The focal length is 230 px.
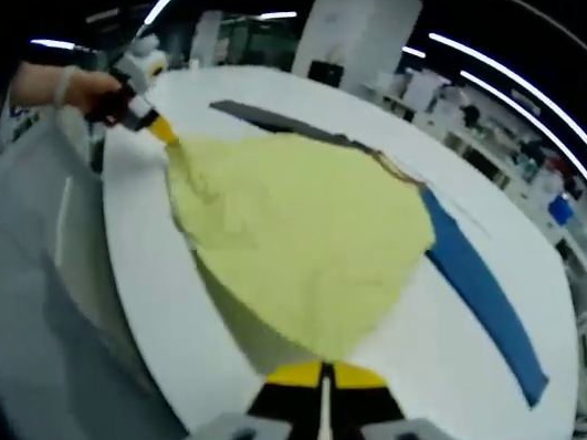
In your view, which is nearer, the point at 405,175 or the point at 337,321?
the point at 337,321

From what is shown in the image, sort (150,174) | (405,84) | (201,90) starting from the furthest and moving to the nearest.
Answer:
(405,84) > (201,90) > (150,174)

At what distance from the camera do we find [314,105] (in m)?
0.720

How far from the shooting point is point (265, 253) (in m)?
0.224

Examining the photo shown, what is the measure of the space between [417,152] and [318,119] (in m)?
0.313

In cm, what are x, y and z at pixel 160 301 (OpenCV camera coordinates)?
(-12.0, 6.6, 17.2)

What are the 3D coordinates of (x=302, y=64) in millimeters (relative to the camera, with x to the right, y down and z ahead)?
(48, -2180, 2713)

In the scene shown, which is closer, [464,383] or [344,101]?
[464,383]

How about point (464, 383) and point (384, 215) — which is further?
point (384, 215)

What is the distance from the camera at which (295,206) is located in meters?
0.285

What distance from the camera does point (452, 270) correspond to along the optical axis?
259mm

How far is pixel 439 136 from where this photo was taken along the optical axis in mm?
1914

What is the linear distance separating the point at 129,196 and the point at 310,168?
27.3cm

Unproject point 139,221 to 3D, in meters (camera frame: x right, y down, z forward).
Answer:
(-0.183, -0.004, 0.233)

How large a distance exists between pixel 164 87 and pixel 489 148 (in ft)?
9.805

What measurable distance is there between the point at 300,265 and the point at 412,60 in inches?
218.01

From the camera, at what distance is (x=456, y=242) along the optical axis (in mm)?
310

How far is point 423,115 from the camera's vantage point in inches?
77.05

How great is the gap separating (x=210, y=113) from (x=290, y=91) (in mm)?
455

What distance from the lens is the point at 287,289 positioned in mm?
200

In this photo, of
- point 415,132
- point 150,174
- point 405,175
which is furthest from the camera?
point 415,132

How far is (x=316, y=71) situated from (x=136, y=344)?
2950 mm

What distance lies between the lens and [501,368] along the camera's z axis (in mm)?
145
